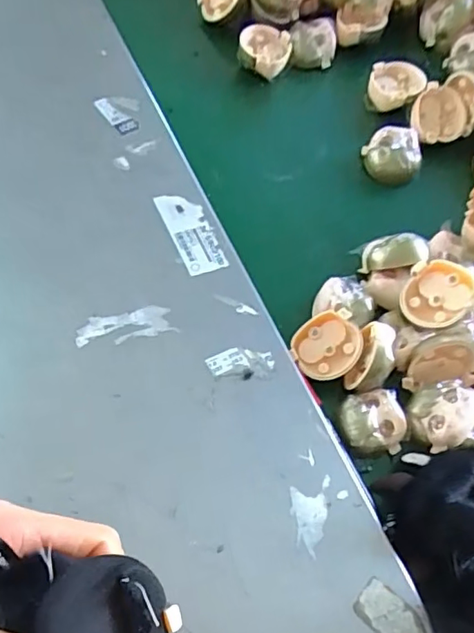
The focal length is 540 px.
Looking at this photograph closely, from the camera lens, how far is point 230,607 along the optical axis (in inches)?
11.08

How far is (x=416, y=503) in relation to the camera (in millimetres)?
336

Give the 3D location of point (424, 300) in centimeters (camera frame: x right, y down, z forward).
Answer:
(13.9, -0.4, 44.2)

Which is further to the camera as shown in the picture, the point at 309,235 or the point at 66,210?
the point at 309,235

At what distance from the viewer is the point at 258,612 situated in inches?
11.09

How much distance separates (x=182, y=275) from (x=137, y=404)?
116 mm

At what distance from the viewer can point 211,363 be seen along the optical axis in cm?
37.9

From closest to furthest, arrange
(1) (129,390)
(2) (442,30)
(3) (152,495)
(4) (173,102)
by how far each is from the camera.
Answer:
(3) (152,495) < (1) (129,390) < (4) (173,102) < (2) (442,30)

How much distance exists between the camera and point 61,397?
1.142ft

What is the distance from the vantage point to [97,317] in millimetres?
387

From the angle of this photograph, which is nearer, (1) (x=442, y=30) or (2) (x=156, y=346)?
(2) (x=156, y=346)

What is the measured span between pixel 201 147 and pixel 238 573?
390 mm

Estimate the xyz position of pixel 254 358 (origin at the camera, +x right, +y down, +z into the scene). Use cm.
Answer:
(1.1, 3.4, 38.8)

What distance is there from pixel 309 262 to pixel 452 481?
0.222 meters

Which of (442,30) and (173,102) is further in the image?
(442,30)

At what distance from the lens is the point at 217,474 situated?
0.331 metres

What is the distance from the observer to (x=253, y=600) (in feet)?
0.936

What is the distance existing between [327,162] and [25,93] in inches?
10.46

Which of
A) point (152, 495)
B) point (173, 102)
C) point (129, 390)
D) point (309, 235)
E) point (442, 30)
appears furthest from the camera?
point (442, 30)

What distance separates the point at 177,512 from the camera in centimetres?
31.3

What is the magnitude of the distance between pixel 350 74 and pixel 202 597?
525 millimetres

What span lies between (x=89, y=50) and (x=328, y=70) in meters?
0.229

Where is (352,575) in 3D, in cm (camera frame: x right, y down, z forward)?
(7.1, 15.7, 30.4)
